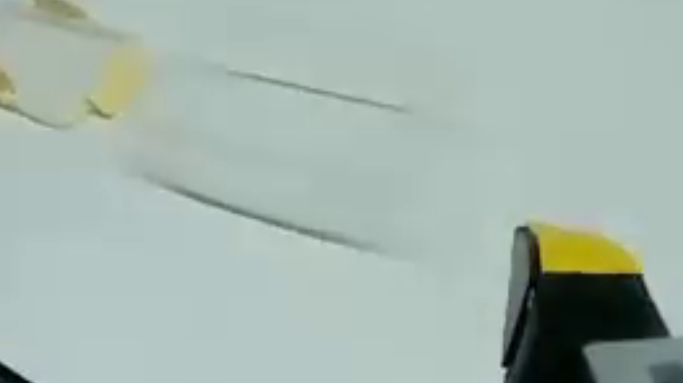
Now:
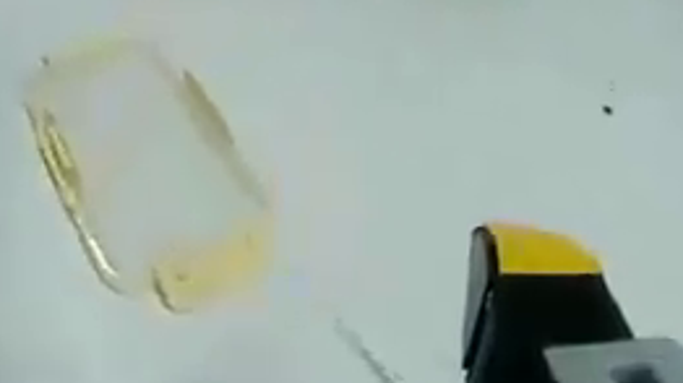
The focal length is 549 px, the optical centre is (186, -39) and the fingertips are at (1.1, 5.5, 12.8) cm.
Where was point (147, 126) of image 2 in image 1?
[30, 42]
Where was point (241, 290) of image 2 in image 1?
[146, 85]
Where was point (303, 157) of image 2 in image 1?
[141, 5]
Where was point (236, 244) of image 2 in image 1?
[125, 65]
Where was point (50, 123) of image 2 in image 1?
out of view
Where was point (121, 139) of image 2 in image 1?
[18, 56]
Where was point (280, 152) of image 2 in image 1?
[124, 10]
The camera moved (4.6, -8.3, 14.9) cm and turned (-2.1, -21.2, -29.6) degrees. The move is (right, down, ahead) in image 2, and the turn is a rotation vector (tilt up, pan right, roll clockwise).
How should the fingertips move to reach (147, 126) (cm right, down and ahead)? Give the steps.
In image 1: (30, 42)
Lens distortion: small
Without the rotation = (30, 42) rotated by (2.1, 21.2, 29.6) degrees = (215, -14)
Disparity in y = -14 − 126 = -140 px
Pixels from centre = -14 − (-39) = 25 px
Depth = (focal length × move down − pixels from centre × move ahead) / disparity = (549 × (-8.3) − 25 × 14.9) / (-140) = (-4556.7 − 372.5) / (-140) = -4929.2 / (-140) = 35.2 cm
Right of the camera ≈ -2.6 cm
Down from the camera ≈ 10.9 cm
Offset = (right, down, depth) − fingertips = (-2.6, 10.9, 35.2) − (1.1, 5.5, 12.8) = (-3.7, 5.4, 22.4) cm
Between the fingers? no
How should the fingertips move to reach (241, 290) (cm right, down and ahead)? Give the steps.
In image 1: (146, 85)
Lens distortion: too large to triangulate
Depth ≈ 25.2 cm
Right of the camera ≈ 2.9 cm
Down from the camera ≈ 17.4 cm
Offset = (right, down, depth) − fingertips = (2.9, 17.4, 25.2) − (1.1, 5.5, 12.8) = (1.8, 11.9, 12.4) cm
Between the fingers? no
